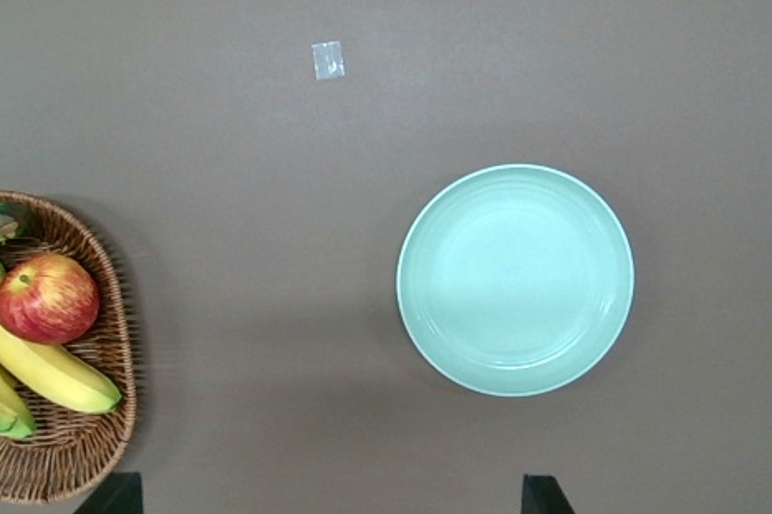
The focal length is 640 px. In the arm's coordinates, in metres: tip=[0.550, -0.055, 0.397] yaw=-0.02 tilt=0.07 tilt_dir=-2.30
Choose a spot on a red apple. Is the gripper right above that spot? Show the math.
Red apple: at (47, 299)
Spot straight below the gripper: (385, 250)
Gap right in the picture ≈ -0.269 m
Gap up in the picture ≈ -0.026 m
Picture right, in the arm's axes = (cos(yaw), sin(yaw)) = (cos(-0.02), sin(-0.02)) = (1.000, -0.020)
Picture up, in the arm's axes = (-sin(yaw), cos(yaw)) = (0.020, 1.000)
Move = gap right × picture right + gap up × picture up = -0.269 × (1.000, -0.020) + (-0.026) × (0.020, 1.000) = (-0.270, -0.021) m
Goal = tip + move = (0.550, -0.055) + (-0.270, -0.021) = (0.280, -0.076) m
Length of the move = √((-0.270)² + (-0.021)²) = 0.271 m
Lined up (within 0.02 m)? 0.271 ≥ 0.02, so no
